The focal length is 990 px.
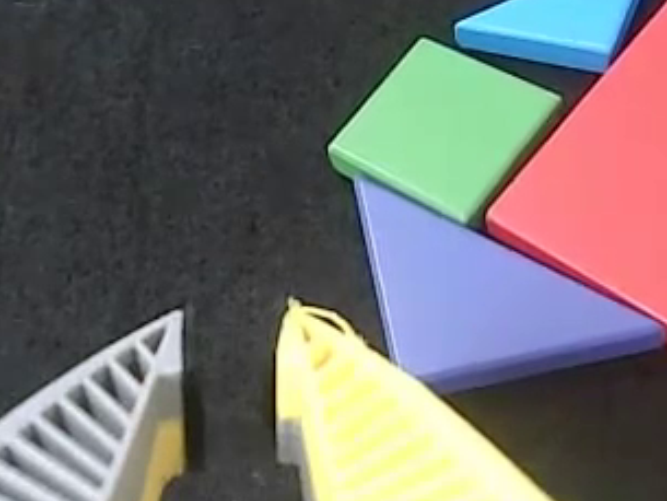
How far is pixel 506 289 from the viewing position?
189 mm

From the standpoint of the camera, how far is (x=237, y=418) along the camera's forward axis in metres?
0.20

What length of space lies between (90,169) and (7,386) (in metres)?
0.06

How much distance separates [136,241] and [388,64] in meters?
0.07

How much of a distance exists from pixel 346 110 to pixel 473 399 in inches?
2.91

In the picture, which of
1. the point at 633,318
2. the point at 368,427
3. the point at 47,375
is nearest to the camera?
the point at 368,427

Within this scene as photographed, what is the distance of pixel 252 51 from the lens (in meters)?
0.24

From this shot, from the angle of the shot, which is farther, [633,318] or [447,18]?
[447,18]

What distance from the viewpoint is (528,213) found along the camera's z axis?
0.20 metres

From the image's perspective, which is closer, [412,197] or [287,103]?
[412,197]

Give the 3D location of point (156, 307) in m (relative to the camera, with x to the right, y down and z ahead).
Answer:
(-0.038, 0.012, 0.213)

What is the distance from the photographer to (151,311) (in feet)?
0.70

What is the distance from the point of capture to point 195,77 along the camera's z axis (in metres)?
0.24

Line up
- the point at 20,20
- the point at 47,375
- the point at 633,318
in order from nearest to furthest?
1. the point at 633,318
2. the point at 47,375
3. the point at 20,20

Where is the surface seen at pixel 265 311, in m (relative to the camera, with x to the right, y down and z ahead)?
(-0.014, 0.013, 0.207)

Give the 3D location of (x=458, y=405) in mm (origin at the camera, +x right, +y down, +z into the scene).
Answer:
(23, 28, 190)

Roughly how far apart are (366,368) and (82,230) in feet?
0.39

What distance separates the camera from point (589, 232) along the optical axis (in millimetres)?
191

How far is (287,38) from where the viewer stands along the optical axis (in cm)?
24.1

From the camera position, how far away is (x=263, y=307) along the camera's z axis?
20.8 cm

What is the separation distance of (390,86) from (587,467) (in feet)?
0.28

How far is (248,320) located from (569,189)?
0.227 feet

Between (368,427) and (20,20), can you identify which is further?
(20,20)
